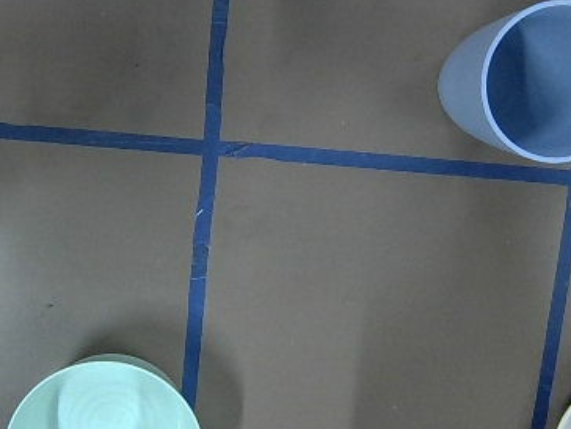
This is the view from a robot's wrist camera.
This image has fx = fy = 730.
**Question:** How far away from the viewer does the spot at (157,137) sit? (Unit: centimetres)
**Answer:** 45.1cm

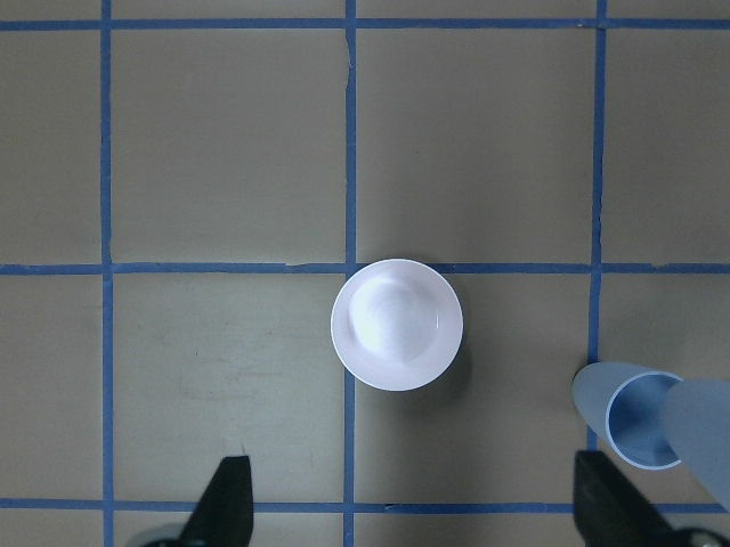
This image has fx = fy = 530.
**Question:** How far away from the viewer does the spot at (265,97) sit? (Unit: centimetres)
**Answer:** 51.9cm

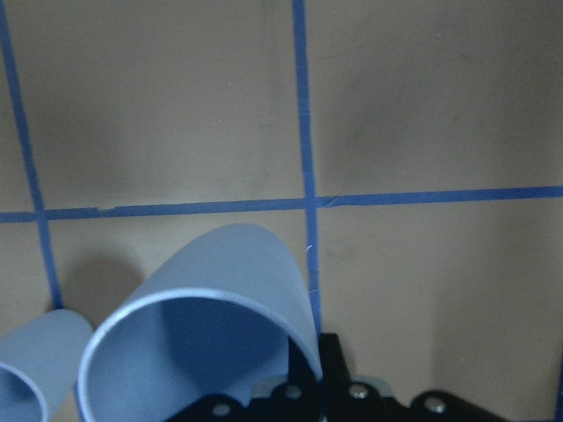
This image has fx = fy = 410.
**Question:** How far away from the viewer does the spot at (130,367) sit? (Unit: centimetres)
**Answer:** 15.4cm

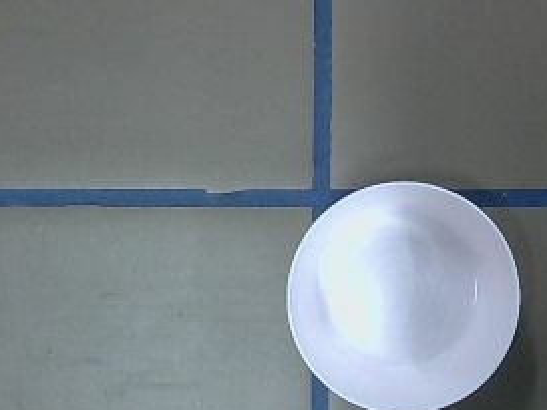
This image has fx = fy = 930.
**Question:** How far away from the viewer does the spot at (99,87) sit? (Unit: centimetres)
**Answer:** 53.1cm

